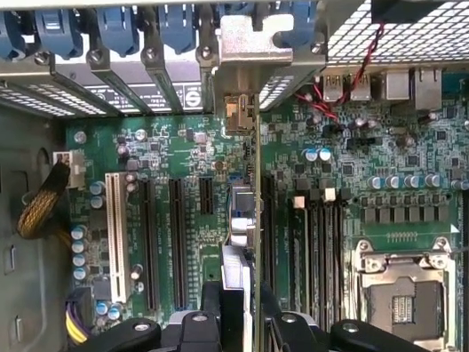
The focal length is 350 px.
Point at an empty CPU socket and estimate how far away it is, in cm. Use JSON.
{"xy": [402, 301], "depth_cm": 24.5}
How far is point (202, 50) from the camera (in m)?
0.13
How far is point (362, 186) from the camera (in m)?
0.24
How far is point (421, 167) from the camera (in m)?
0.24
